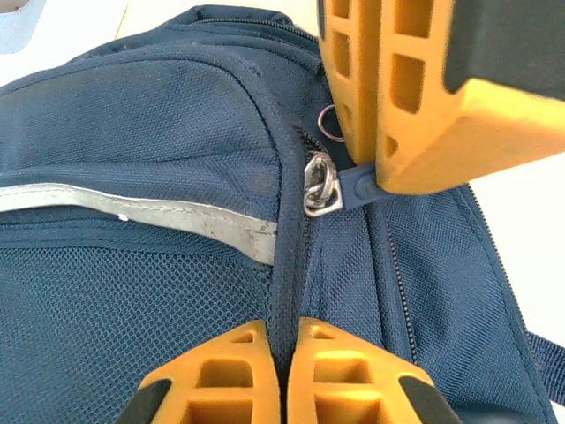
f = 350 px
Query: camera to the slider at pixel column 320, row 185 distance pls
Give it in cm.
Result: 8.4
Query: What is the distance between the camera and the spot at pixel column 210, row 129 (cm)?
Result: 9.6
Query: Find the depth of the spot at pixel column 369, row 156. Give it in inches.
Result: 3.6
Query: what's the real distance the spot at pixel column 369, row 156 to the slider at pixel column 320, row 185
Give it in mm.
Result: 18
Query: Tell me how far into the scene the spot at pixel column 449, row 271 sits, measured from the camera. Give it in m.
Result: 0.125
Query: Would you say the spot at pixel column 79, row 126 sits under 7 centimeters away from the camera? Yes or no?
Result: no
